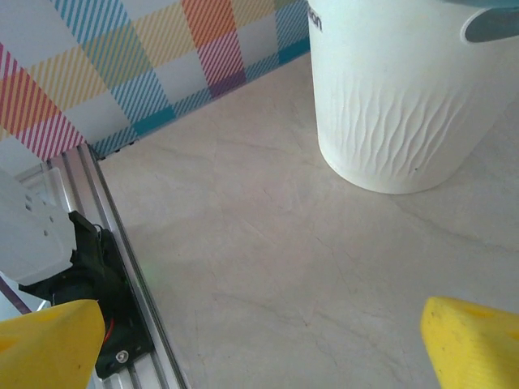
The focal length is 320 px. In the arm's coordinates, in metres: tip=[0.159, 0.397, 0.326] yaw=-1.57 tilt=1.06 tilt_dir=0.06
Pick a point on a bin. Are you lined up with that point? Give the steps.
Bin: at (417, 76)
Going straight down, the gripper lands at: (293, 386)
Offset right in the image: about 0.127 m
Offset up in the image: about 0.214 m
Image right, in the arm's axes = (cos(yaw), sin(yaw)) = (cos(-1.57), sin(-1.57)) = (0.001, -1.000)
Image up, in the arm's axes = (-sin(yaw), cos(yaw)) = (1.000, 0.001)
Move = offset right * image right + offset up * image up = 0.127 * (0.001, -1.000) + 0.214 * (1.000, 0.001) = (0.214, -0.127) m
Target = tip + move = (0.159, 0.397) + (0.214, -0.127) = (0.373, 0.270) m
Distance to move = sqrt(0.214^2 + (-0.127)^2) = 0.249 m
Lined up (within 0.02 m)? 0.249 >= 0.02, so no
